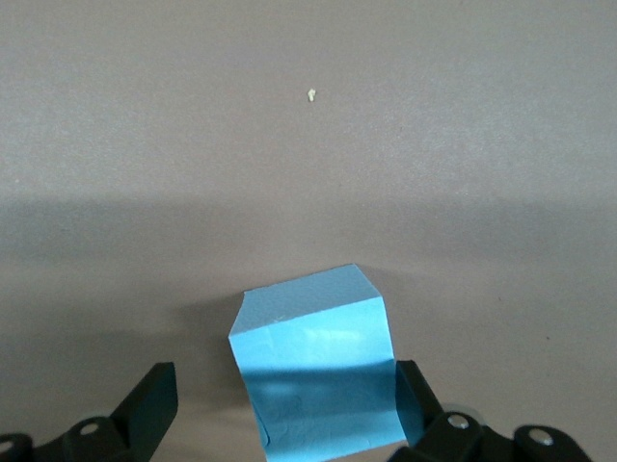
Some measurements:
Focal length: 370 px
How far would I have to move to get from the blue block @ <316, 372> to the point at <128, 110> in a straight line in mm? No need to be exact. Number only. 146
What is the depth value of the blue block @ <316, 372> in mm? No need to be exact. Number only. 140
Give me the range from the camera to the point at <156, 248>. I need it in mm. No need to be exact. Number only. 186
